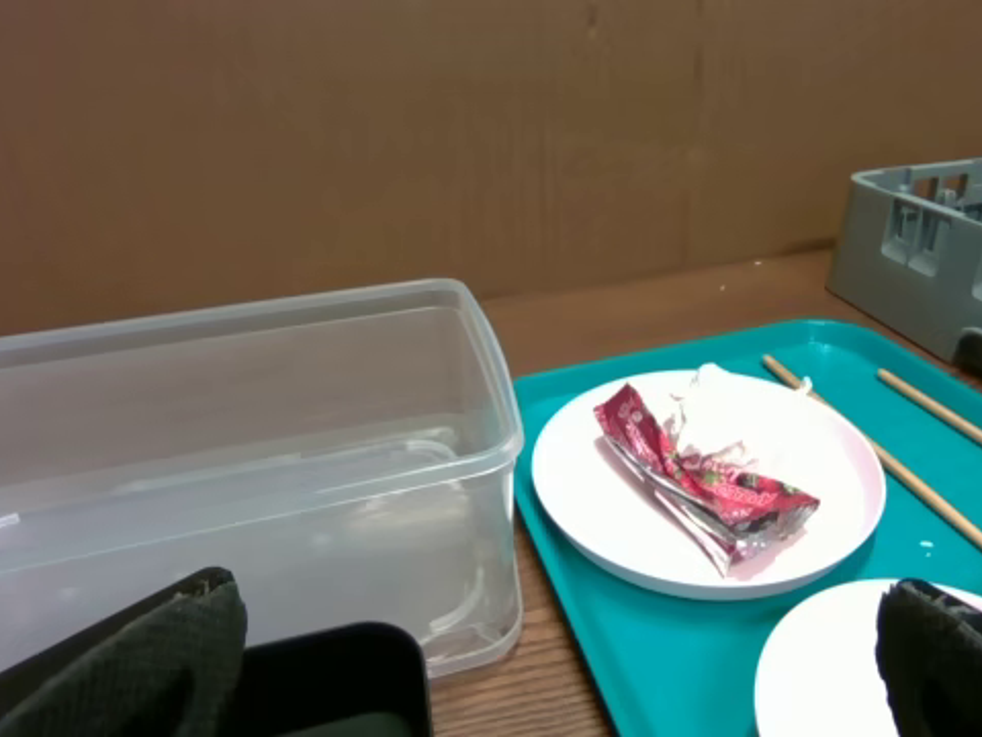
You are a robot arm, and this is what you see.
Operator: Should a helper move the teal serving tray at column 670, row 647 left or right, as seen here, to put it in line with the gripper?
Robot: left
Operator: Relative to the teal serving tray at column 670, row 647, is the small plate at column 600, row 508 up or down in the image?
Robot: up
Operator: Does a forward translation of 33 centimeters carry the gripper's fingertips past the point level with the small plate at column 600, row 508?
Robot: Yes
